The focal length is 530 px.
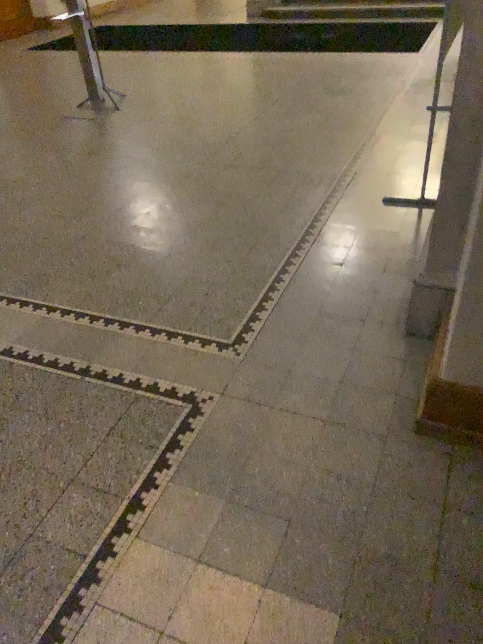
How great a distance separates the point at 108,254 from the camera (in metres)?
2.90

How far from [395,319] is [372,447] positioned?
0.70 metres

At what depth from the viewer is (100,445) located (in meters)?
1.83

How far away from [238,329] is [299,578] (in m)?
1.09

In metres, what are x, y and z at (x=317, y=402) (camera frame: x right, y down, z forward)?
(0.27, 0.31, 1.91)

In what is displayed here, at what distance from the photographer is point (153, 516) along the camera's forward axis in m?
1.59

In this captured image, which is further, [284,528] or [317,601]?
[284,528]

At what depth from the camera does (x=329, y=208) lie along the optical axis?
3.15m

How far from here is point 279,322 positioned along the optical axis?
230 cm

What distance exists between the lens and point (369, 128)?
167 inches

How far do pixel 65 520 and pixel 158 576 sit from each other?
357mm

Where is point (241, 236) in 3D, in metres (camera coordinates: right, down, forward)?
(0.01, -0.44, 2.95)

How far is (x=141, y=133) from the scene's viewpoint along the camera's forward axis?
4617 mm

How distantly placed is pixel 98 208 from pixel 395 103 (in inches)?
113

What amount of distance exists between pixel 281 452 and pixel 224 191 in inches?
84.5

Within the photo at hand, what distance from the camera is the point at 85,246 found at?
2.99 metres

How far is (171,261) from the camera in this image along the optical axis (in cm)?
278

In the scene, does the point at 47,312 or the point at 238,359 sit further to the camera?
the point at 47,312

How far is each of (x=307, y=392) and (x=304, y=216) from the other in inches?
56.4

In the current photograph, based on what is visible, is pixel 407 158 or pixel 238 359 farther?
pixel 407 158

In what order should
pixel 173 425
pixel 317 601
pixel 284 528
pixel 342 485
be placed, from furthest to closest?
pixel 173 425
pixel 342 485
pixel 284 528
pixel 317 601

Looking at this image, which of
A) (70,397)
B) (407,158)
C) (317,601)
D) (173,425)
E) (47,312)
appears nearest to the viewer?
(317,601)

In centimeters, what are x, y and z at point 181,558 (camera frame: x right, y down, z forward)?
(-16, 67, 147)
